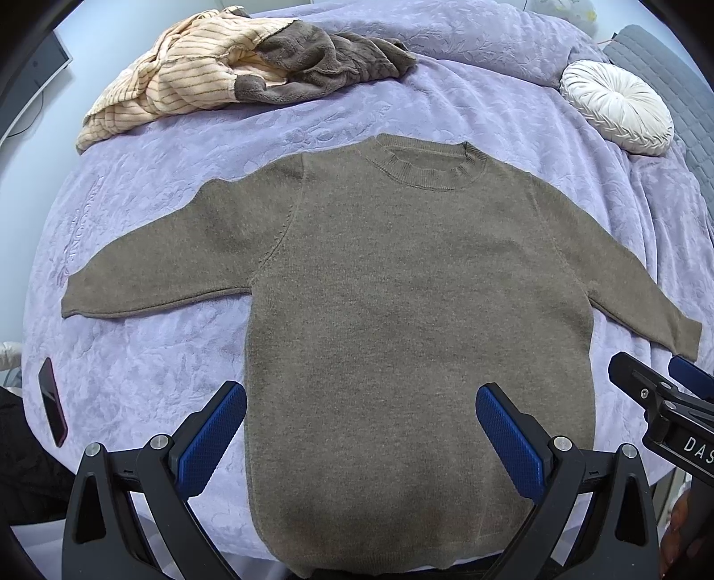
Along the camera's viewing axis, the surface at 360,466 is 7.3 inches out.
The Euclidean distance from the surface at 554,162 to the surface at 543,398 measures 14.9 inches.
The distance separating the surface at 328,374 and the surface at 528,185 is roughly 14.5 inches.
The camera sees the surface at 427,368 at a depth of 8.6 inches.
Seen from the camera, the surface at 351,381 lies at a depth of 8.5 inches.
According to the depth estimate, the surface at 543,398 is 9.2 inches from the camera.
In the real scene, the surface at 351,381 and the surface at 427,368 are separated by 2.5 inches, point to point.
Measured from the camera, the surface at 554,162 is 13.0 inches away.
